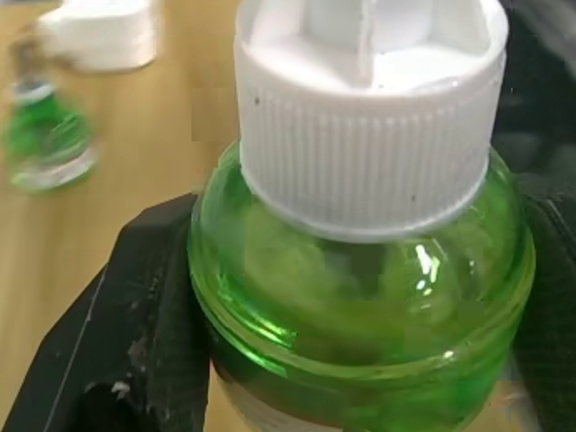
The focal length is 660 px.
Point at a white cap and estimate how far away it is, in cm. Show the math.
Pixel: (370, 44)
Endpoints: (242, 5), (500, 5)
Apparent span = 500 - 242 = 258 px
Physical span ≈ 2.5 cm
Depth = focal length * physical span / apparent span = 660 * 2.5 / 258 = 6.4 cm
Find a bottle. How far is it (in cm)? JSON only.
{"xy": [362, 250], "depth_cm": 6.7}
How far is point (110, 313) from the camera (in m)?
0.07
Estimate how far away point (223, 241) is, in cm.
7.3
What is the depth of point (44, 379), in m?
0.06
